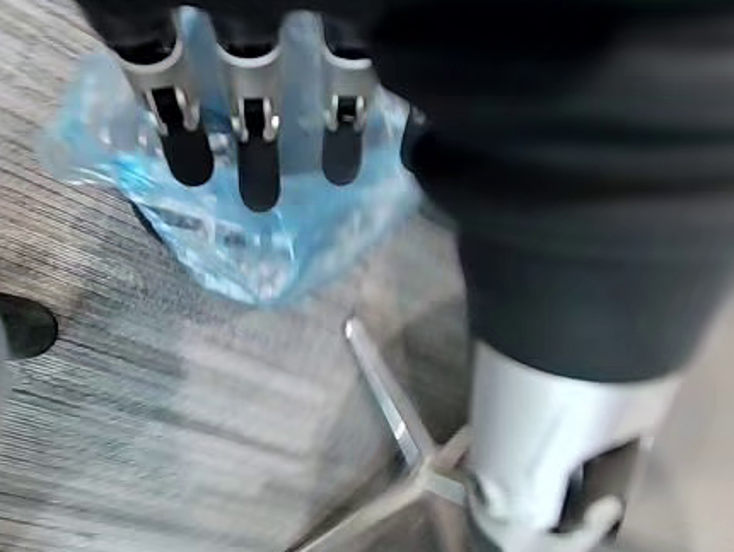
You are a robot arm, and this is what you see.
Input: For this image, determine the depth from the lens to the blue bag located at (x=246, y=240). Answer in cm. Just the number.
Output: 31.1
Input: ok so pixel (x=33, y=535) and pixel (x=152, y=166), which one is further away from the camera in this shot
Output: pixel (x=33, y=535)
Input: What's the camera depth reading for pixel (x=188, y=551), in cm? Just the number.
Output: 56.9
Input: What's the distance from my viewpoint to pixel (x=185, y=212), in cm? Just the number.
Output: 29.3
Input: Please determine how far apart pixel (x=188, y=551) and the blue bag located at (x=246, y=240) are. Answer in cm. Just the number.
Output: 44.6
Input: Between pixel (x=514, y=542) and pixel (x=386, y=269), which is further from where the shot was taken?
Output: pixel (x=386, y=269)
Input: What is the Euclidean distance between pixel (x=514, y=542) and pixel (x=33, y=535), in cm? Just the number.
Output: 59.1
